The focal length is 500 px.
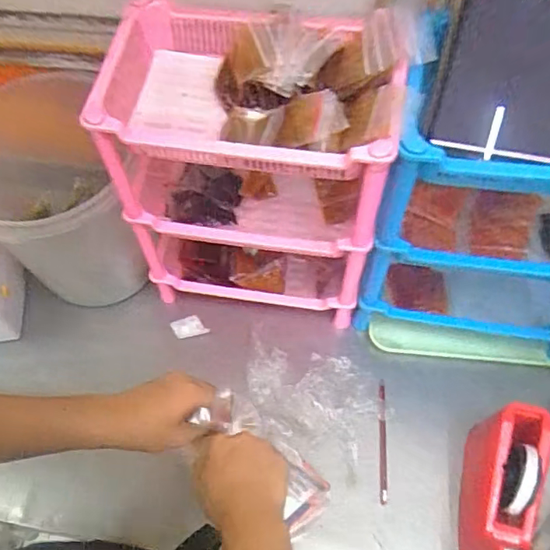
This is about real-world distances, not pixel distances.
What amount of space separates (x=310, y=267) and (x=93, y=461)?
42.4 cm

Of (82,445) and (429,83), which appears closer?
(82,445)

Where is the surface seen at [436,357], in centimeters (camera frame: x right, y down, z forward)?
(22.9, 12.6, 72.8)

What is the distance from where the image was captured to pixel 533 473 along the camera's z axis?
21.56 inches

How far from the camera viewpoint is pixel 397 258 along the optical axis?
0.61m

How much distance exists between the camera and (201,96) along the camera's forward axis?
61.8 cm

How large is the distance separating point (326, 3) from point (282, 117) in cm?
18.7

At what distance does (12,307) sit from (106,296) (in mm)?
135

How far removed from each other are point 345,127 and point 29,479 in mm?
572

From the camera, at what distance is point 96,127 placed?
0.53 metres

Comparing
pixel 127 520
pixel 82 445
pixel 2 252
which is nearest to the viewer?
pixel 82 445

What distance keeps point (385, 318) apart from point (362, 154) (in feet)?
1.03

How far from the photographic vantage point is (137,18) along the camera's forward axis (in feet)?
2.10

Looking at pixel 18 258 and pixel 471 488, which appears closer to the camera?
pixel 471 488

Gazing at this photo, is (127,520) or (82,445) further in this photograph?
(127,520)

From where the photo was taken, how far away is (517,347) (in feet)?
2.32

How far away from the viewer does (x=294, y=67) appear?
57.6 centimetres

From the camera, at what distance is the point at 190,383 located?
47.7 centimetres

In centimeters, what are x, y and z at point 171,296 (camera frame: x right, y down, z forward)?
(-16.2, 4.1, 77.7)

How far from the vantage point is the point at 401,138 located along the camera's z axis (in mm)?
487

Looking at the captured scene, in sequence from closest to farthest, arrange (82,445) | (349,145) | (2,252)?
(82,445)
(349,145)
(2,252)

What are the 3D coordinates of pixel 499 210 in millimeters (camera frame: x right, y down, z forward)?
(265, -66, 649)

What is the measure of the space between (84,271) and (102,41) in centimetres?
30.2
